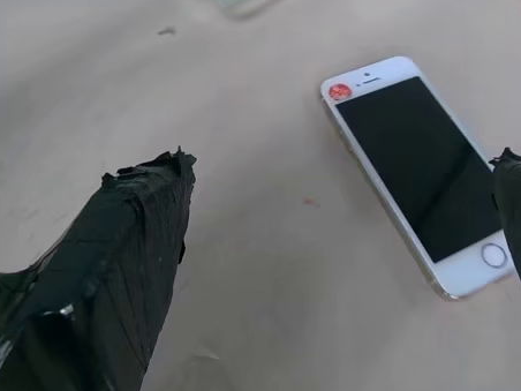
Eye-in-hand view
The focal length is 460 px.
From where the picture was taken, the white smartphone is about eight inches away.
